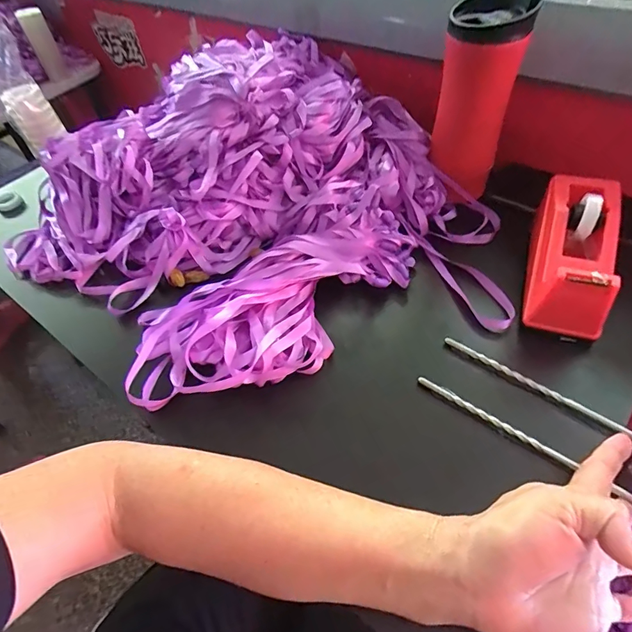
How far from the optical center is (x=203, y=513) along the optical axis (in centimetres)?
25.1

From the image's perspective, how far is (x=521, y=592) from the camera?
220 mm

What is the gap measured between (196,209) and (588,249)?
383mm

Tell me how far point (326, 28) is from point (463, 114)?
38.3 centimetres

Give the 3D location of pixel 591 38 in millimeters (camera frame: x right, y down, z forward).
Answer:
(270, -272, 425)

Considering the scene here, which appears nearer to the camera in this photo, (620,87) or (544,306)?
(544,306)

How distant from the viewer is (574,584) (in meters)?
0.231

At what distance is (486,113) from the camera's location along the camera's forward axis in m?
0.455

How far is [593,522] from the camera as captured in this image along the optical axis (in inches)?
8.62

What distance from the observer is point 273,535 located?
0.241 metres

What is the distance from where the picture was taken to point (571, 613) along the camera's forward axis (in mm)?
226

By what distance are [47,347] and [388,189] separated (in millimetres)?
1458

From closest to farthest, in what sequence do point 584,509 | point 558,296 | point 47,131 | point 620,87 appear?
point 584,509 → point 558,296 → point 620,87 → point 47,131

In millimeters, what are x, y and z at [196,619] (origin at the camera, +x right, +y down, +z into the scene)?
(-130, 330, 446)

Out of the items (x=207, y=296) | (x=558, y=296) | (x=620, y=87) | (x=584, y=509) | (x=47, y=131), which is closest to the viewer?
(x=584, y=509)

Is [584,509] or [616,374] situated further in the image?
[616,374]

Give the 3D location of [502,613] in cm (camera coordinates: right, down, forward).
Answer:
(9.7, 15.4, 21.9)

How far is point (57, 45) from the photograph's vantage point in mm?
1146

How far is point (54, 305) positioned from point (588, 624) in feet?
1.802

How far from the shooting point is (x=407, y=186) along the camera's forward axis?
47.1cm

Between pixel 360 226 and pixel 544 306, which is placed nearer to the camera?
pixel 544 306

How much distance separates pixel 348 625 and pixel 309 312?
1.049 ft

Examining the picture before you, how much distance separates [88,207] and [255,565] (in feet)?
1.525
